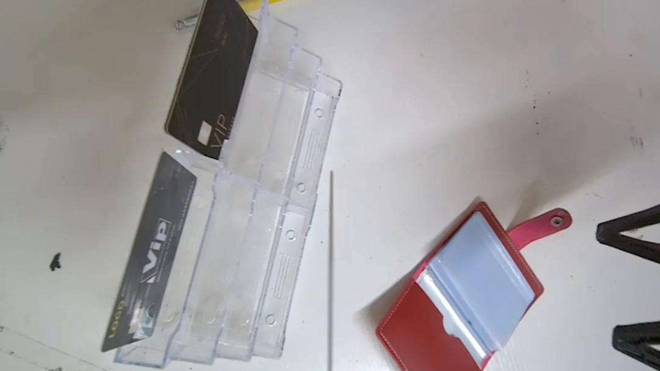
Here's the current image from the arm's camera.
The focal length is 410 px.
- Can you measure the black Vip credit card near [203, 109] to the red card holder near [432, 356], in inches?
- approx 10.3 in
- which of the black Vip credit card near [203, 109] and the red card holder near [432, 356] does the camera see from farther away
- I'd go with the red card holder.
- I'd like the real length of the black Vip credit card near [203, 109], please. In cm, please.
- 8.5 cm or so.
